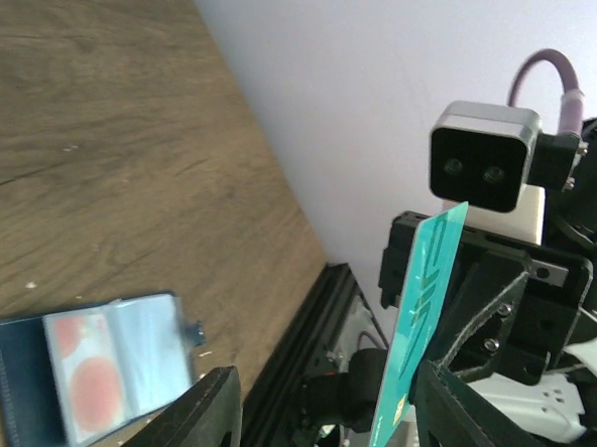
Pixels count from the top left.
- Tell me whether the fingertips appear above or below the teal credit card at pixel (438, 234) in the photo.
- Below.
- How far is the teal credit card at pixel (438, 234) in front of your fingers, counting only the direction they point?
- 3.4 centimetres.
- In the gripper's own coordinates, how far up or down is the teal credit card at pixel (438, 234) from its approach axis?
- 2.6 centimetres up.
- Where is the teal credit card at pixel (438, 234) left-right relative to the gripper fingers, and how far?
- 3.2 centimetres right.
